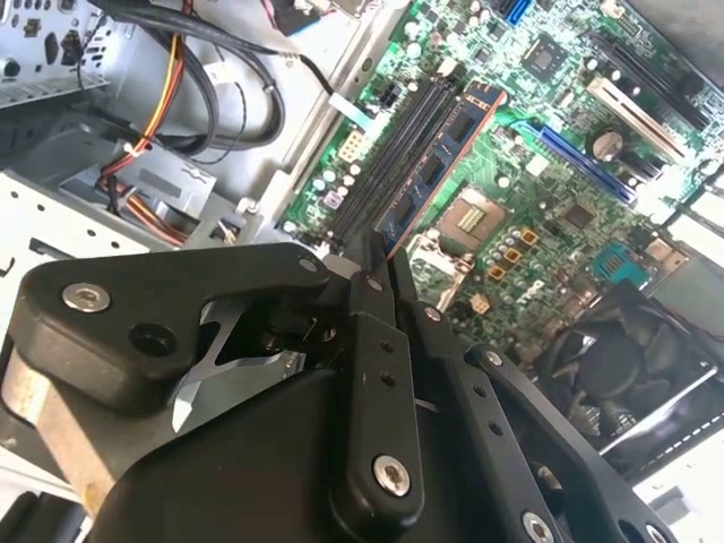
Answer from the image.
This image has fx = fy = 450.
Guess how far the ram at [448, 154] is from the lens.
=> 15 centimetres
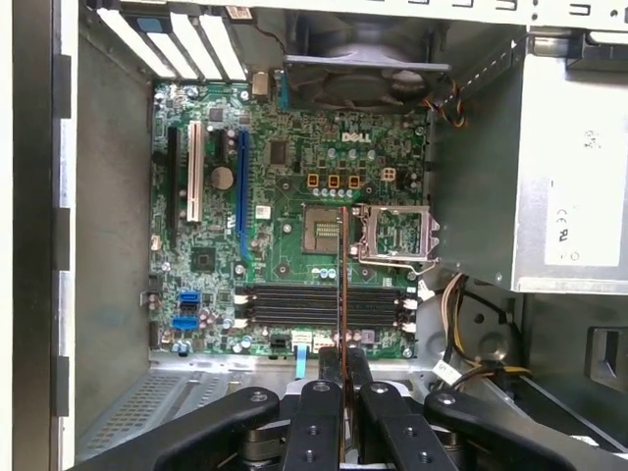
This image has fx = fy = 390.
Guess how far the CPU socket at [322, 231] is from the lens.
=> 35 centimetres
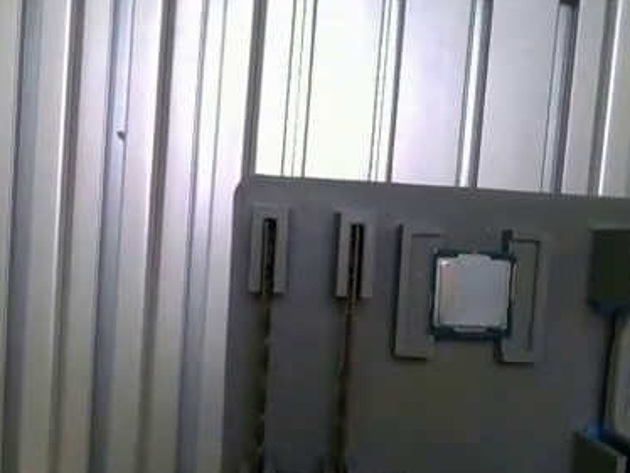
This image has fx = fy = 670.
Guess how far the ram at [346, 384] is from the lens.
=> 29 centimetres
